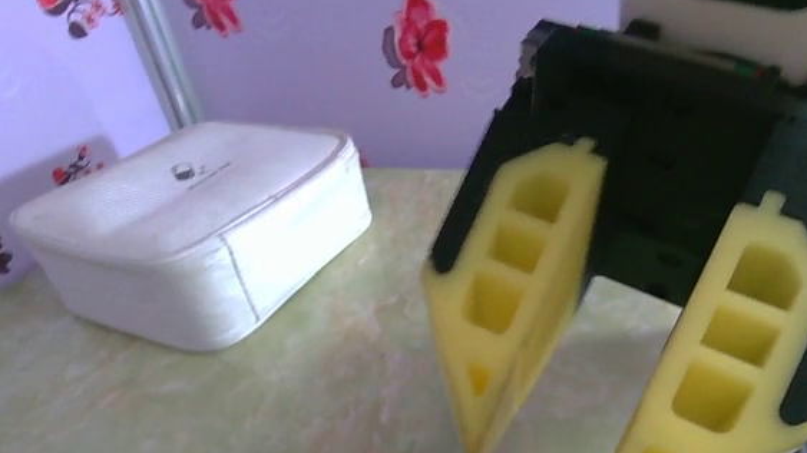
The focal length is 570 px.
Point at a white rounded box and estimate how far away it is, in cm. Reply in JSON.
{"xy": [177, 247], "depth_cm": 41.3}
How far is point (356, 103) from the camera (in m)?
0.737
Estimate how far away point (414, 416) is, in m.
0.384
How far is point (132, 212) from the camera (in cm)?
46.8
